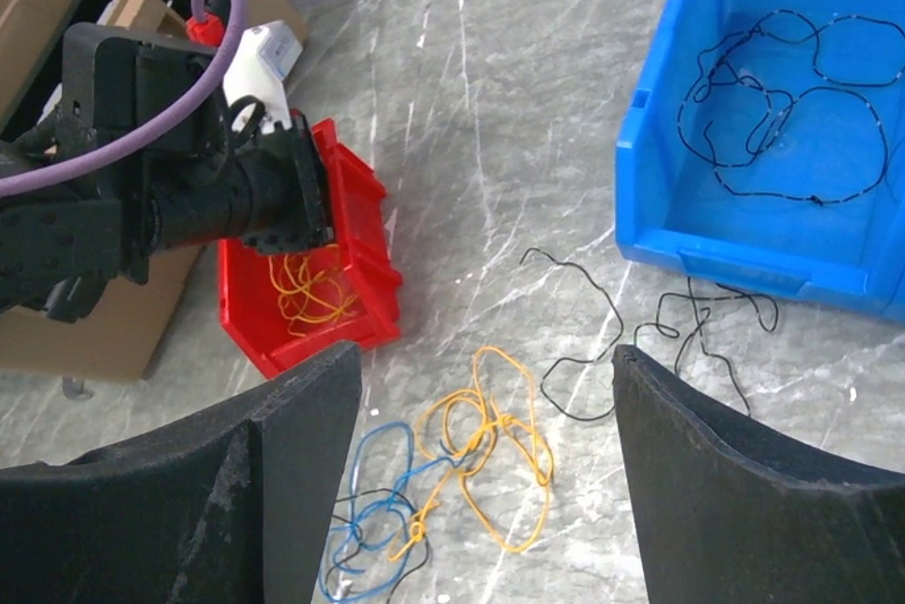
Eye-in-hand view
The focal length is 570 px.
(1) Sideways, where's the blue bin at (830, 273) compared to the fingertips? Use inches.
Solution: Lining my fingers up with the blue bin at (830, 273) takes a sideways move of 7.2 in right.
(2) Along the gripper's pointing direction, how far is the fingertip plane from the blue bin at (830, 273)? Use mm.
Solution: Only counting the approach direction, the blue bin at (830, 273) is forward of the fingertip plane by 123 mm.
